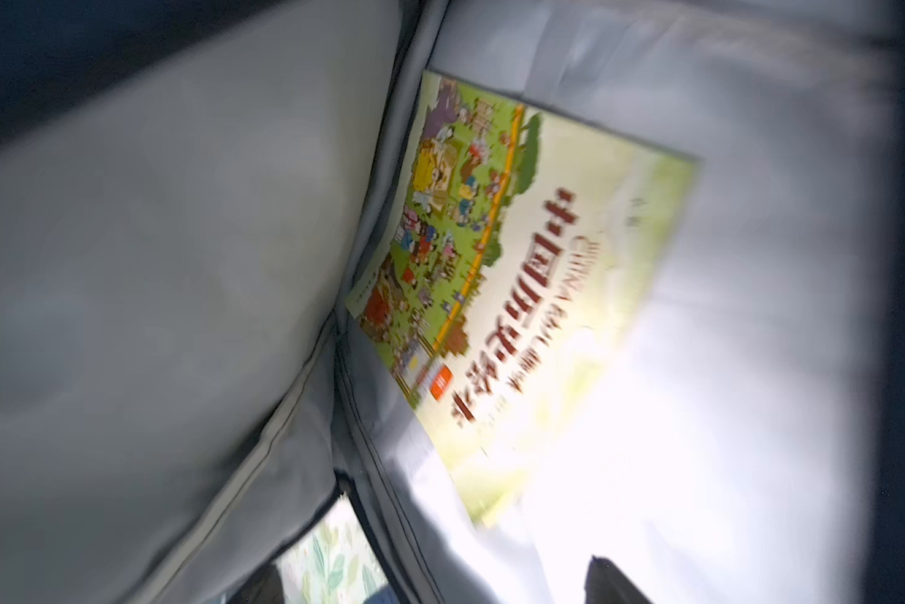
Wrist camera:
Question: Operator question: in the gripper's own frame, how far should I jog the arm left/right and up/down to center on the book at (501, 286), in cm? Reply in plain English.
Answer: To line the gripper up with the book at (501, 286) in its own frame, it should move 3.5 centimetres to the right and 2.7 centimetres up.

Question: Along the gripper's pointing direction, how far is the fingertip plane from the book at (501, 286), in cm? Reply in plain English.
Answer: The book at (501, 286) lies ahead of the gripper tips, along the gripper axis, by 11.3 centimetres.

